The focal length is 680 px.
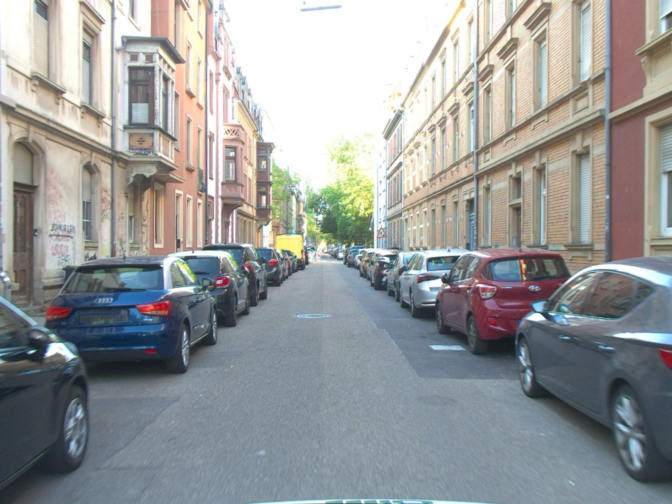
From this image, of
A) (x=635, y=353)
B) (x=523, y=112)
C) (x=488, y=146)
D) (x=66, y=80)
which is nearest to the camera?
(x=635, y=353)

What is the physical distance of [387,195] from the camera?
63390 mm

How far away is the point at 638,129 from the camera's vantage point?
12873mm

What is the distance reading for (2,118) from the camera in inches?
504

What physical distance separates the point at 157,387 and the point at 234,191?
33.8 m

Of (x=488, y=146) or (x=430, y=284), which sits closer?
(x=430, y=284)

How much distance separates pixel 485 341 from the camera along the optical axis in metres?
9.86

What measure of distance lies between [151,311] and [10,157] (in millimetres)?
7012

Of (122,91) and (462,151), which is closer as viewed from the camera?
(122,91)

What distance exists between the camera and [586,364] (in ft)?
18.3

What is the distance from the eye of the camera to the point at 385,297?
21236 millimetres

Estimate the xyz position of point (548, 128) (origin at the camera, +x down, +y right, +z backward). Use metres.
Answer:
(-3.13, 5.67, -17.98)

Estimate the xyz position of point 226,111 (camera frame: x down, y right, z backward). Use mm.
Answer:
(-8159, -6705, -41443)

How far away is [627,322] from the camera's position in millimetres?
4987

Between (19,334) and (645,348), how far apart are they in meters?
4.01

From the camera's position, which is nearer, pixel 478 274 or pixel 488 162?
pixel 478 274

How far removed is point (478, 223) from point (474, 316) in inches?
645

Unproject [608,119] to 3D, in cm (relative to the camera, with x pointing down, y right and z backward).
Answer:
(-261, 563, -1395)

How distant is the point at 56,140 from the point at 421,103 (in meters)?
29.2

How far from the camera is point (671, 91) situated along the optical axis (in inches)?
454

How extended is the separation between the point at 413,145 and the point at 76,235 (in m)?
29.2

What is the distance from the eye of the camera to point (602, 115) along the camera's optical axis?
14.2 m

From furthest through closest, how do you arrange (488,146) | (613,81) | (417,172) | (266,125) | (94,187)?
(266,125)
(417,172)
(488,146)
(94,187)
(613,81)
